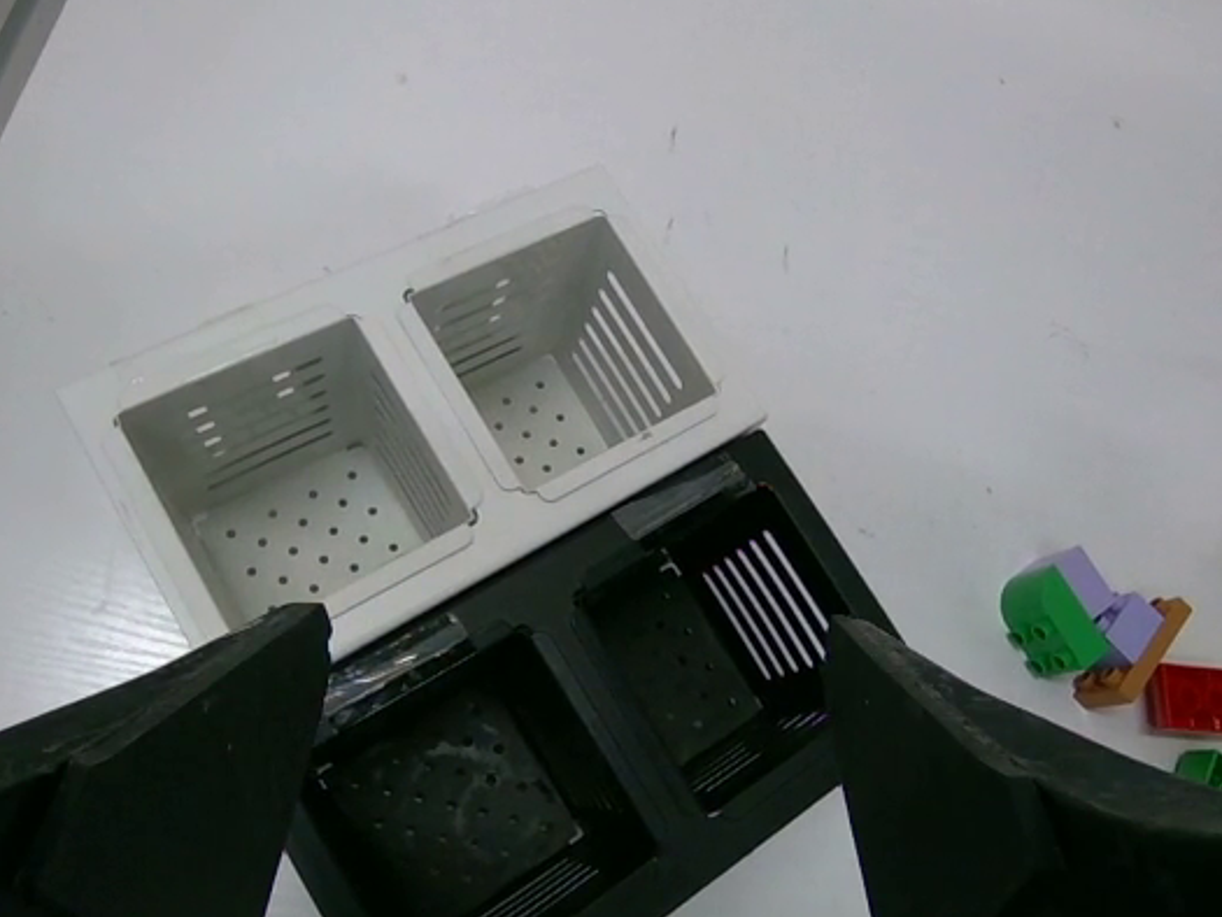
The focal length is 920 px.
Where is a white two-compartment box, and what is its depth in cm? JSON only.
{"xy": [357, 445], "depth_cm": 37.4}
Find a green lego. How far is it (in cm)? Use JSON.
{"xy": [1050, 624], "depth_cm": 42.5}
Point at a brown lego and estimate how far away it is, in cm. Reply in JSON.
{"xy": [1111, 685], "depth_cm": 42.7}
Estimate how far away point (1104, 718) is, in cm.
45.0
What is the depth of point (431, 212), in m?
0.44
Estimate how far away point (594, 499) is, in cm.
27.9
